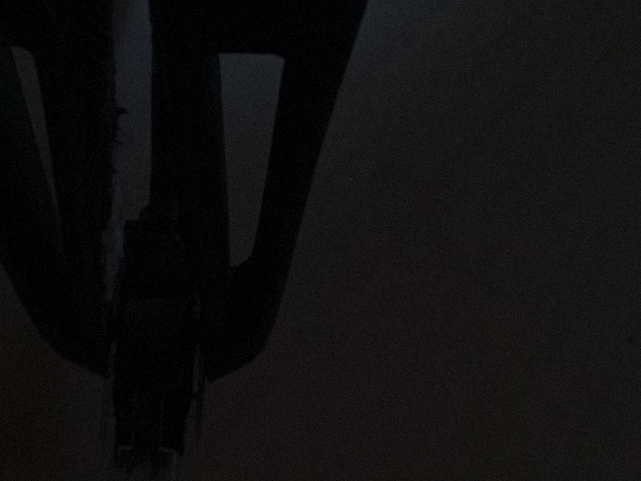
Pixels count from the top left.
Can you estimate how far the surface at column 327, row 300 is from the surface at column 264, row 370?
21 mm
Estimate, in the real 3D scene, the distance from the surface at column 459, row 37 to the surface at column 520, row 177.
36 mm
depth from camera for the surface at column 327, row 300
174 mm
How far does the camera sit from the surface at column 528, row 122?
236 mm
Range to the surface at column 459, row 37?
233 mm
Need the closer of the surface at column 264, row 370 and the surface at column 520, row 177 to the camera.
the surface at column 264, row 370
